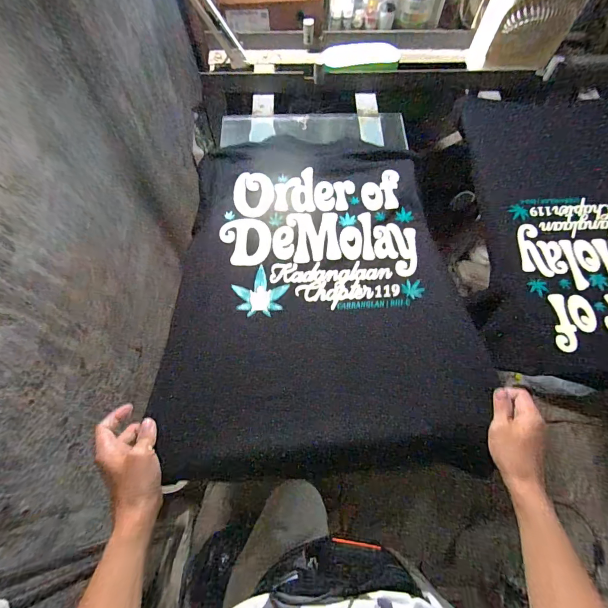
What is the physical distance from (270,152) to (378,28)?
18.32 inches

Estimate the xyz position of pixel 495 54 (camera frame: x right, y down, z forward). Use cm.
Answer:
(45.0, -58.8, 79.5)

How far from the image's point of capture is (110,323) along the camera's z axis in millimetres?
1017

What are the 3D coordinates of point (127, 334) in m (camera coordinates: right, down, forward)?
(-0.529, 0.087, 1.104)

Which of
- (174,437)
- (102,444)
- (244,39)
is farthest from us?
(244,39)

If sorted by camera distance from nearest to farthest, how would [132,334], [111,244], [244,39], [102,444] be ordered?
1. [102,444]
2. [244,39]
3. [111,244]
4. [132,334]

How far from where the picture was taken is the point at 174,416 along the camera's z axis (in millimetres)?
584

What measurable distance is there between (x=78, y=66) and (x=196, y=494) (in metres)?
1.012

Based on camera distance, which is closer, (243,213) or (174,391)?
(174,391)

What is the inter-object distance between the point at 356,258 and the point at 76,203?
68.6 cm

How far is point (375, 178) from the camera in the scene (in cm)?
72.3

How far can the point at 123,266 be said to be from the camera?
1082 mm

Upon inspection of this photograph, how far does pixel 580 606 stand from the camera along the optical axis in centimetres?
36.2

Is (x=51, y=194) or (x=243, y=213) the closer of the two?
(x=243, y=213)

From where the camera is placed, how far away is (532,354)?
60.9cm

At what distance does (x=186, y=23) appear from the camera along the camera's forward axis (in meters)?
1.433

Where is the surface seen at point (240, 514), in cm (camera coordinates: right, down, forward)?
(-10.1, 33.5, 60.0)

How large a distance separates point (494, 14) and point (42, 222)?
106.5cm

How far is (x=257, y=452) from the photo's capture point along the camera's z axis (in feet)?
2.090

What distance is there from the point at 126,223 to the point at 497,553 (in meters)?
1.166

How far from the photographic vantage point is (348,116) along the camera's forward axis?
80.7 centimetres

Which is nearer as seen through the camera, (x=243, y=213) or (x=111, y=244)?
(x=243, y=213)

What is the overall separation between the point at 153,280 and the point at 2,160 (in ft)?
2.168
